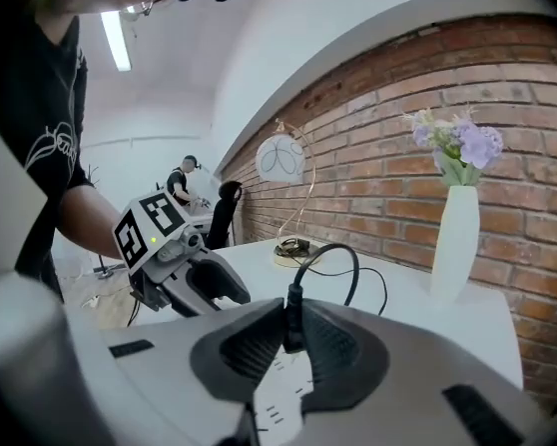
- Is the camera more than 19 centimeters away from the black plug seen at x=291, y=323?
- No
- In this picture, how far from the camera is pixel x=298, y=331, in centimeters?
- 9.9 centimeters
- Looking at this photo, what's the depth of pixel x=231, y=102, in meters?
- 1.247 meters
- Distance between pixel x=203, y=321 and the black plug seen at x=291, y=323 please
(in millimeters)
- 67 millimeters
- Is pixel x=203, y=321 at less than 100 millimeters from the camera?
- Yes
